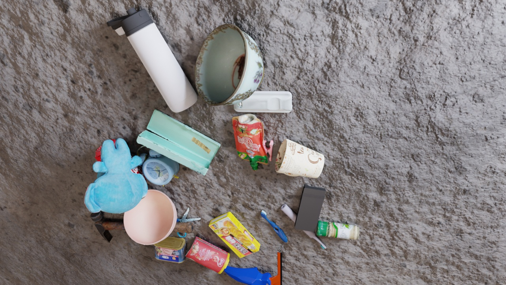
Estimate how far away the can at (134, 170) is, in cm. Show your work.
Edge pixels: (95, 157), (147, 157)
Actual span across the view ≈ 13.8 cm
Span in pixels = 147 − 95 = 52 px
Focal length ≈ 360 px
Depth = focal length × actual span / span in pixels = 360 × 13.8 / 52 = 95.5 cm
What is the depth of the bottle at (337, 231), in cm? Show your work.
Edge pixels: (317, 227), (359, 233)
Actual span across the view ≈ 11.3 cm
Span in pixels = √((359 − 317)² + (233 − 227)²) = 42 px
Depth = focal length × actual span / span in pixels = 360 × 11.3 / 42 = 96.9 cm
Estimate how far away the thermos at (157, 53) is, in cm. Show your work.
Edge pixels: (124, 15), (192, 105)
Actual span across the view ≈ 24.5 cm
Span in pixels = √((192 − 124)² + (105 − 15)²) = 113 px
Depth = focal length × actual span / span in pixels = 360 × 24.5 / 113 = 78.1 cm
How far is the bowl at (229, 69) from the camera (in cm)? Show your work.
Edge pixels: (229, 23), (229, 105)
Actual span across the view ≈ 16.5 cm
Span in pixels = 105 − 23 = 82 px
Depth = focal length × actual span / span in pixels = 360 × 16.5 / 82 = 72.4 cm
